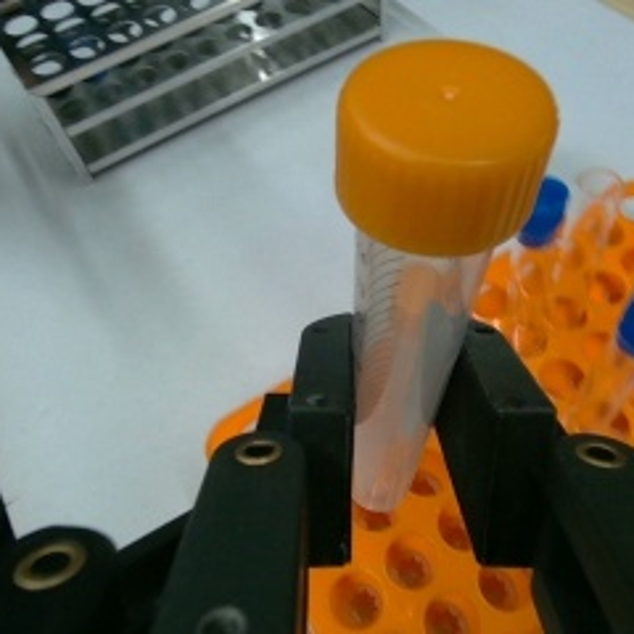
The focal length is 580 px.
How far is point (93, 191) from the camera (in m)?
0.368
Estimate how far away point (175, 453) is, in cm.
27.3
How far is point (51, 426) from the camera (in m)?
0.286
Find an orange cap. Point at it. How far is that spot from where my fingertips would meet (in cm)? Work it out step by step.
Where the fingertips would meet: at (383, 350), depth ≈ 11.2 cm
Orange cap: at (447, 125), depth ≈ 4.6 cm
Ahead = object depth − fingertip depth = 4.6 − 11.2 = -6.6 cm
Right of the fingertips ≈ 0.0 cm
Down from the fingertips ≈ -2.2 cm
Straight-line distance = √(ahead² + right² + down²) = √((-6.6)² + 0.0² + (-2.2)²) = 7.0 cm
